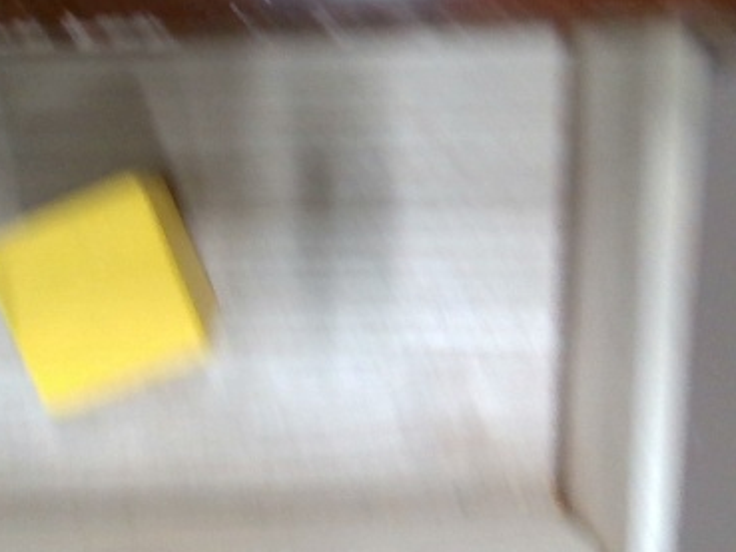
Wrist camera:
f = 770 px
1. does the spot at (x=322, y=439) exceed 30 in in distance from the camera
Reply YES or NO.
NO
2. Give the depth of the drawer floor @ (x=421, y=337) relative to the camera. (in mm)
Approximately 298 mm.
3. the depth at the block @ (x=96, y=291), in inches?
The block @ (x=96, y=291) sits about 8.8 in away.
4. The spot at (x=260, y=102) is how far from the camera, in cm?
The camera is 28.1 cm from the spot at (x=260, y=102).
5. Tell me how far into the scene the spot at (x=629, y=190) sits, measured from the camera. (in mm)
It's about 265 mm away.
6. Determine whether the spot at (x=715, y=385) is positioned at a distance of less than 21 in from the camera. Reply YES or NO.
YES
